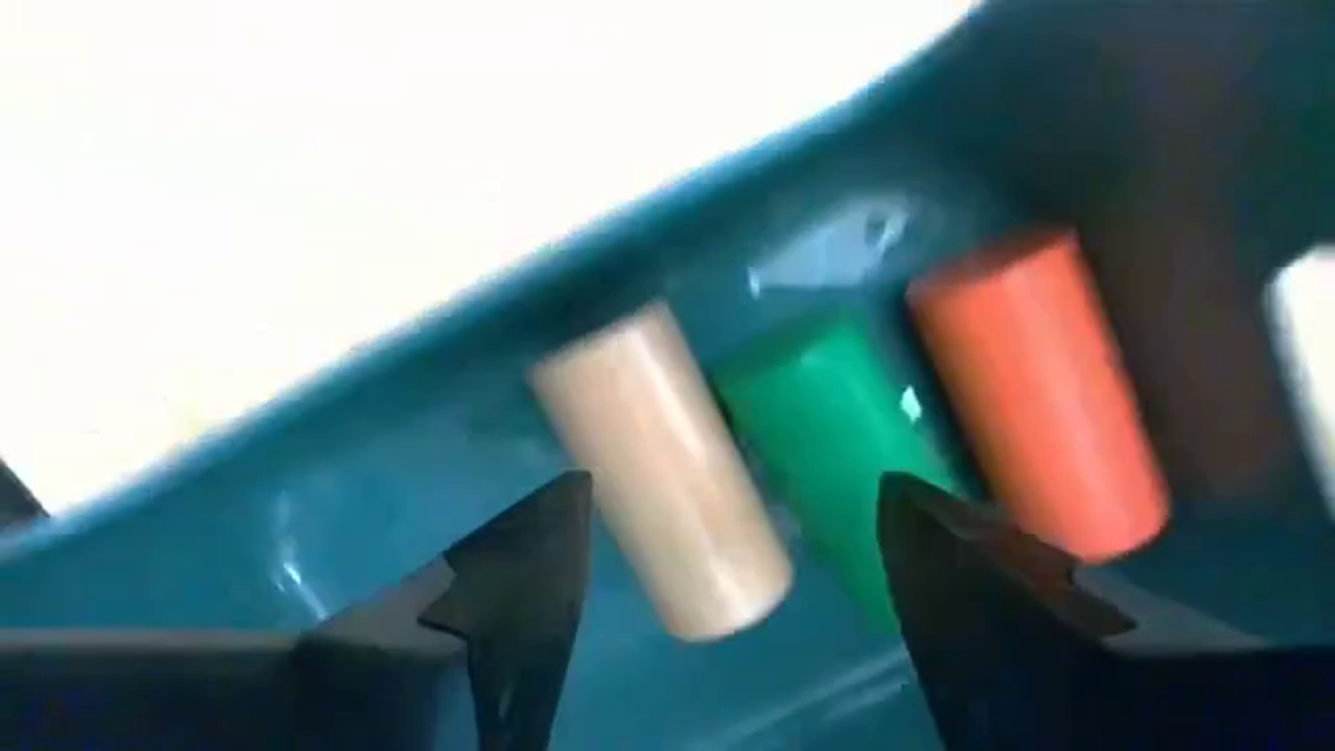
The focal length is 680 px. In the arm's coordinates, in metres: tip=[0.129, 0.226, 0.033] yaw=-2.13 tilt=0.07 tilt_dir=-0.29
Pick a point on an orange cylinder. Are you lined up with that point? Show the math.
Orange cylinder: pixel (1008, 313)
Going straight down, the gripper lands at: (729, 438)
Error right in the picture ≈ 0.053 m
Error up in the picture ≈ 0.024 m
Picture right, in the arm's axes = (cos(yaw), sin(yaw)) = (cos(-2.13), sin(-2.13)) = (-0.531, -0.848)
Picture up, in the arm's axes = (-sin(yaw), cos(yaw)) = (0.848, -0.531)
Move = error right × picture right + error up × picture up = 0.053 × (-0.531, -0.848) + 0.024 × (0.848, -0.531) = (-0.008, -0.058) m
Target = tip + move = (0.129, 0.226) + (-0.008, -0.058) = (0.121, 0.168) m
Length of the move = √((-0.008)² + (-0.058)²) = 0.059 m
Lined up (within 0.02 m)? 0.059 ≥ 0.02, so no
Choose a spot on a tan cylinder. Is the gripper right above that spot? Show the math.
Tan cylinder: pixel (618, 386)
Going straight down, the gripper lands at: (729, 438)
Error right in the picture ≈ -0.021 m
Error up in the picture ≈ 0.013 m
Picture right, in the arm's axes = (cos(yaw), sin(yaw)) = (cos(-2.13), sin(-2.13)) = (-0.531, -0.848)
Picture up, in the arm's axes = (-sin(yaw), cos(yaw)) = (0.848, -0.531)
Move = error right × picture right + error up × picture up = -0.021 × (-0.531, -0.848) + 0.013 × (0.848, -0.531) = (0.022, 0.011) m
Target = tip + move = (0.129, 0.226) + (0.022, 0.011) = (0.151, 0.237) m
Length of the move = √(0.022² + 0.011²) = 0.025 m
Lined up (within 0.02 m)? 0.025 ≥ 0.02, so no
